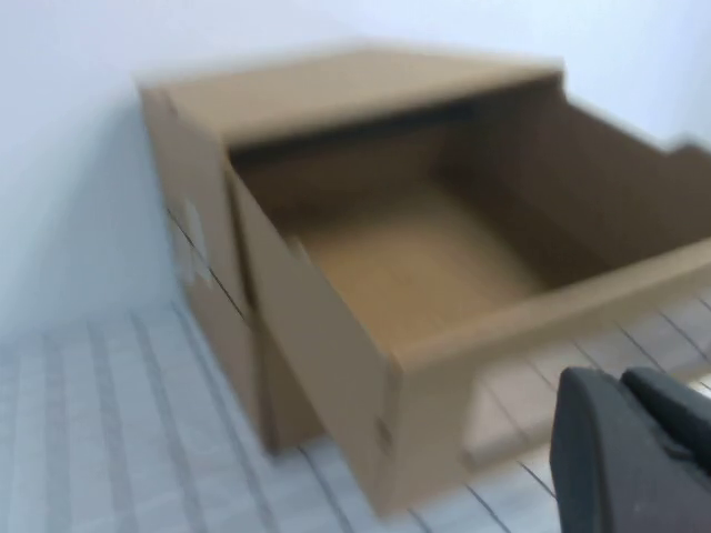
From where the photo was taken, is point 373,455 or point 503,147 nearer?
point 373,455

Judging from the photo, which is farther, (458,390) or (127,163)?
(127,163)

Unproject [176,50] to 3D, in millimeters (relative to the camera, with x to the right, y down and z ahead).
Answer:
(-147, -193, 579)

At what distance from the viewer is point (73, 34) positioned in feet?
1.782

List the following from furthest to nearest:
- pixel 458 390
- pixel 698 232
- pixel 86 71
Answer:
pixel 86 71
pixel 698 232
pixel 458 390

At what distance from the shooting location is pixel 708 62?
83.1cm

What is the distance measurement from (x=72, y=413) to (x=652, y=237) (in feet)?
1.604

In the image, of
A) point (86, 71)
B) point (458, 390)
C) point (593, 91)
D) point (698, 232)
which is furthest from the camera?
point (593, 91)

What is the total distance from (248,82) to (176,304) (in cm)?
29.1

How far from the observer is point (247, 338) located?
46.4 cm

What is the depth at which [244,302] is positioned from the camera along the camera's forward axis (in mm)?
440

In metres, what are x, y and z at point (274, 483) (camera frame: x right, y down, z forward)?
(-0.055, 0.154, 0.501)

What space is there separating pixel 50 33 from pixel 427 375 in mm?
440

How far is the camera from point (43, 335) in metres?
0.701

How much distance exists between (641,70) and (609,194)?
1.351 ft

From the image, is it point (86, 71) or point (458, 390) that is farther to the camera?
point (86, 71)

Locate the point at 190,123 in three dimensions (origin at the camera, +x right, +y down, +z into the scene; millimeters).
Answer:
(-101, -98, 433)

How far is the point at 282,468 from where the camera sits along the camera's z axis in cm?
51.5

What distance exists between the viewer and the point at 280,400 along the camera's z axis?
50.1cm

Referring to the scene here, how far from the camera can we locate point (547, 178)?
20.36 inches

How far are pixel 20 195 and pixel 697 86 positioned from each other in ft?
2.557

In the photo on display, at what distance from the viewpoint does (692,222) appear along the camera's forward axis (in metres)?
0.409

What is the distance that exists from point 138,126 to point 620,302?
45.1cm
